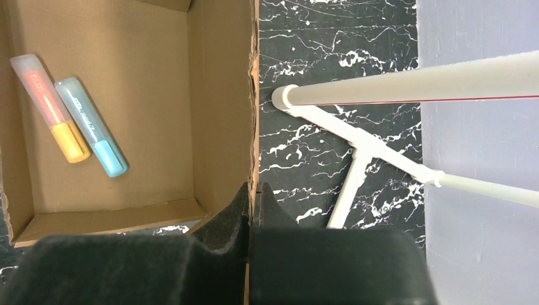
Measure the pale blue highlighter at [70, 89] for me, longest side. Report lengths in centimetres.
Roughly 11.8cm.

Estimate the camera's range to the brown corrugated cardboard box at [161, 60]. Report lengths in centimetres.
Roughly 33.8cm.

How wide does the pale blue highlighter at [70, 89] measure (centimetres)?
Roughly 2.5cm.

In three-dimensional space, how far apart are the orange marker at [27, 65] and the pale blue highlighter at [70, 89] (centimetres)?
Roughly 4.1cm.

